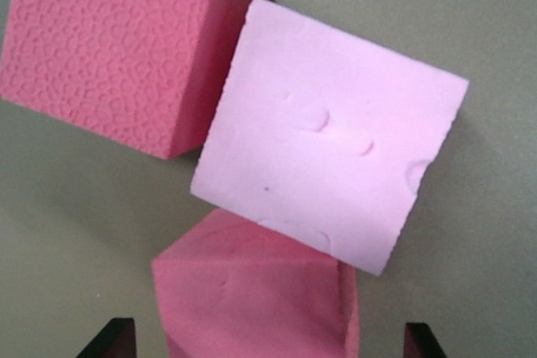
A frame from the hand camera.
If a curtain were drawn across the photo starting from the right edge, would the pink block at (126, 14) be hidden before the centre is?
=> No
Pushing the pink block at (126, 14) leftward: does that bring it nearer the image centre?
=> No
